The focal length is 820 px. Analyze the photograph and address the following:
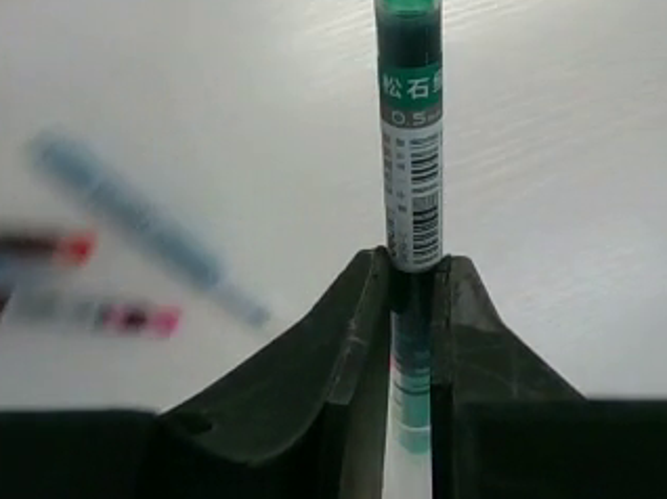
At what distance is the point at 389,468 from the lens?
1.160 feet

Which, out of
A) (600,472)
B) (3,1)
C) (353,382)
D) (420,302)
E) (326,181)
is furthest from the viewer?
(326,181)

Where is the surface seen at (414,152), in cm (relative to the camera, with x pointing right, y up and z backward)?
(1.2, 1.4, -11.8)

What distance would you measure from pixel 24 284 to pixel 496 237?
0.593ft

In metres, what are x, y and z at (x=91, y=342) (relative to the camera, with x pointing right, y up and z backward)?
(-0.088, -0.033, -0.318)

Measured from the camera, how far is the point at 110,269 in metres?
0.314

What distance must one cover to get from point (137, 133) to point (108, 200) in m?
0.026

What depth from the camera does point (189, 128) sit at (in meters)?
0.309

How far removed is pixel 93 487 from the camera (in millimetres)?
36

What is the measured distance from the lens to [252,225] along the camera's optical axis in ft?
1.053

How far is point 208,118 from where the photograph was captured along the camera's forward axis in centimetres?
31.0

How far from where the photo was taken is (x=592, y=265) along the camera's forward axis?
13.88 inches

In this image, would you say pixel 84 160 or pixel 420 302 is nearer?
pixel 420 302

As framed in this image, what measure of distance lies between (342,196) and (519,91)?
0.279 ft

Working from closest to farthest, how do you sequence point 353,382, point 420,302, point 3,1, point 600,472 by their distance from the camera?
point 600,472
point 353,382
point 420,302
point 3,1

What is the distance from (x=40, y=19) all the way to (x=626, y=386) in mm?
285

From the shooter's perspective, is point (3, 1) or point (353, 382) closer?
point (353, 382)

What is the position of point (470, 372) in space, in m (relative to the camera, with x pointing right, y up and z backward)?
(0.015, -0.013, -0.091)

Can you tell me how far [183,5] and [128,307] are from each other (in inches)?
4.43

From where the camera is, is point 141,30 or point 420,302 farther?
point 141,30

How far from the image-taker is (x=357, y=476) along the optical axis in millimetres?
95

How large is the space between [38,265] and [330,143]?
113 mm

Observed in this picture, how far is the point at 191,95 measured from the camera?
30.7 cm
